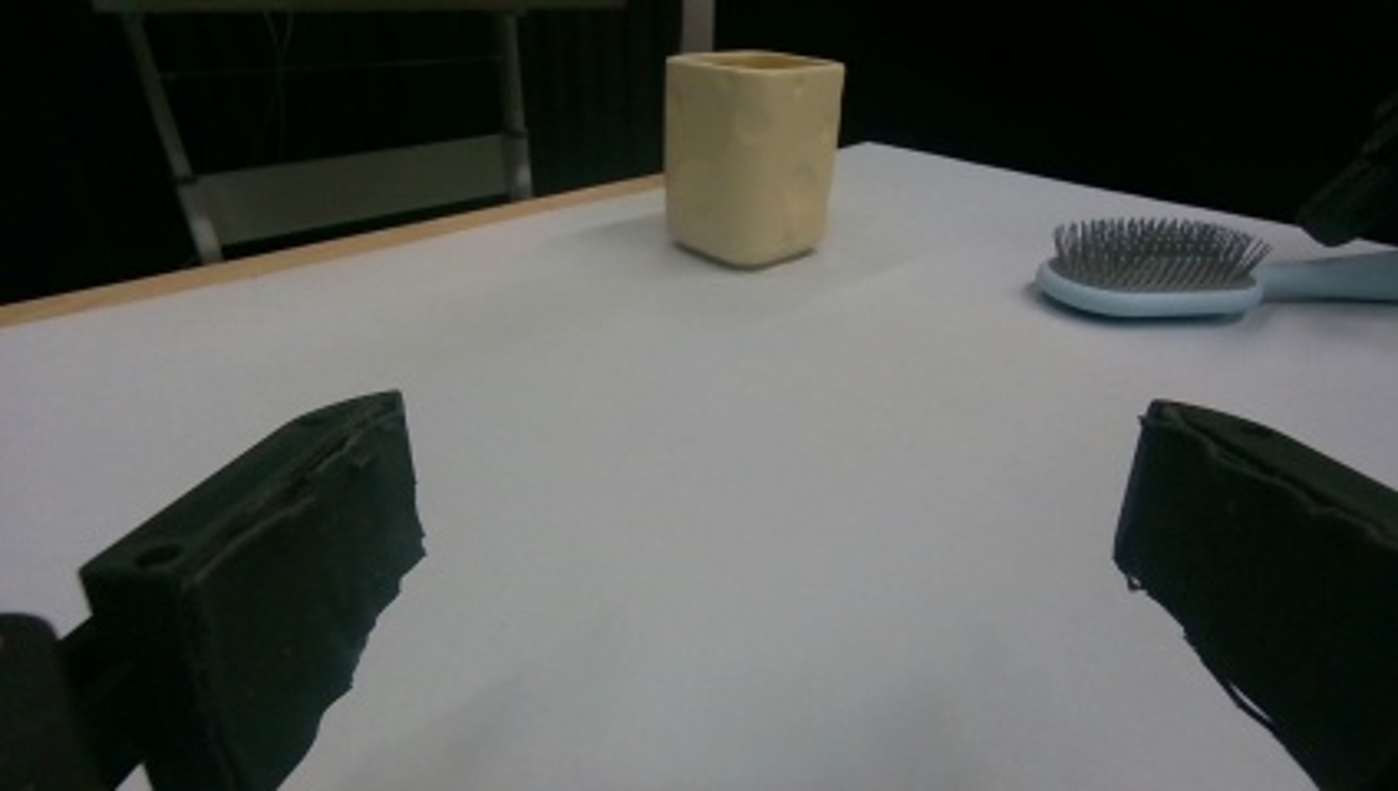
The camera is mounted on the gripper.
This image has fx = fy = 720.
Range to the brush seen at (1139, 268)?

about 38.9 cm

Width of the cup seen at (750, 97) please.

about 9.7 cm

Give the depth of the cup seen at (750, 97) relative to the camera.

about 37.5 cm

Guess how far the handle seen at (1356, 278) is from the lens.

about 40.8 cm

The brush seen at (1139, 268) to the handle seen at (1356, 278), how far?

about 13.9 cm

